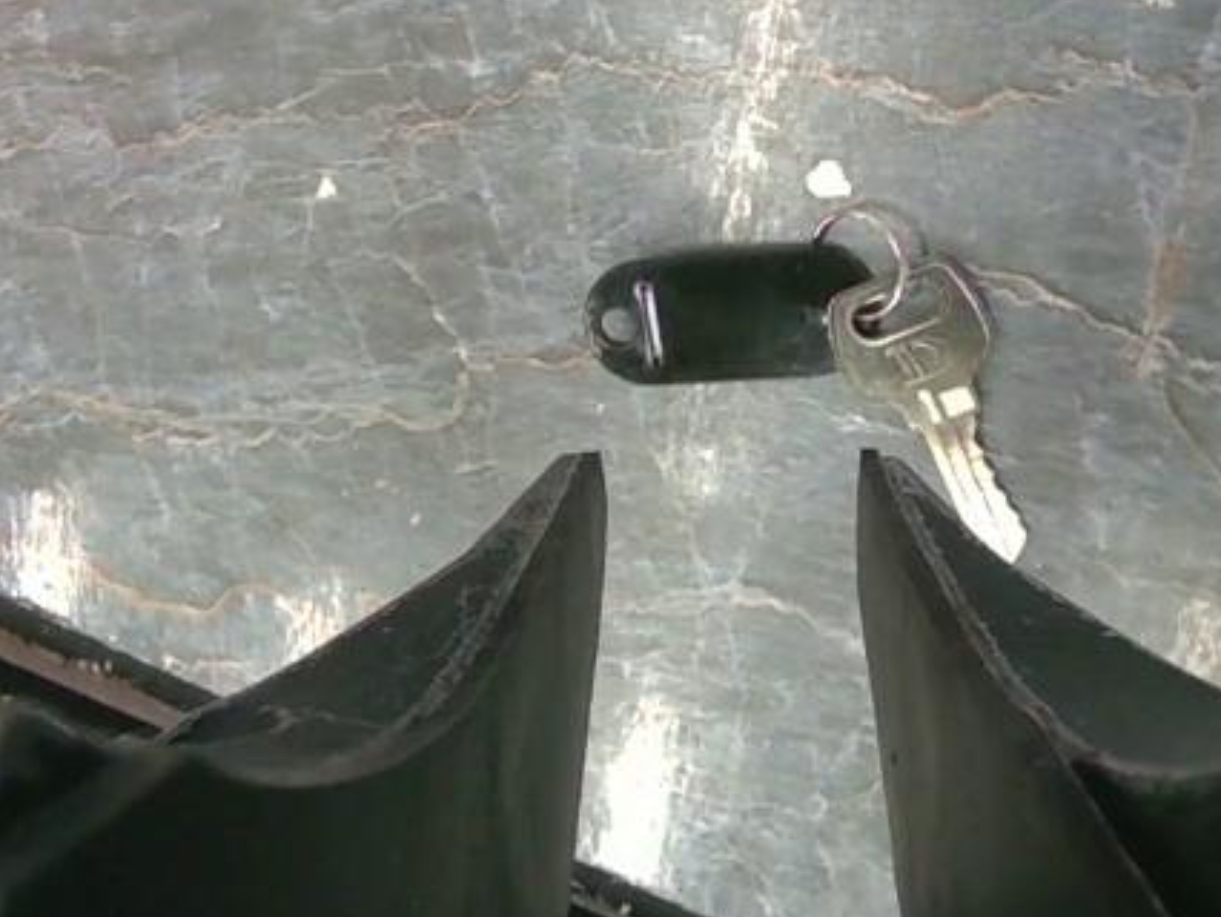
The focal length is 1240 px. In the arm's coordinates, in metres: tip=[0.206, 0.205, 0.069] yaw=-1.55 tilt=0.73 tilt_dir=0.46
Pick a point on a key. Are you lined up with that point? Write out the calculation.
Key: pixel (907, 362)
Where the gripper would land if lowered straight down: (856, 371)
Offset right in the image ≈ 0.008 m
Offset up in the image ≈ 0.002 m
Image right, in the arm's axes = (cos(yaw), sin(yaw)) = (cos(-1.55), sin(-1.55)) = (0.021, -1.000)
Image up, in the arm's axes = (-sin(yaw), cos(yaw)) = (1.000, 0.021)
Move = offset right × image right + offset up × image up = 0.008 × (0.021, -1.000) + 0.002 × (1.000, 0.021) = (0.002, -0.008) m
Goal = tip + move = (0.206, 0.205) + (0.002, -0.008) = (0.208, 0.197) m
Length of the move = √(0.002² + (-0.008)²) = 0.008 m
Lined up (within 0.02 m)? 0.008 < 0.02, so yes
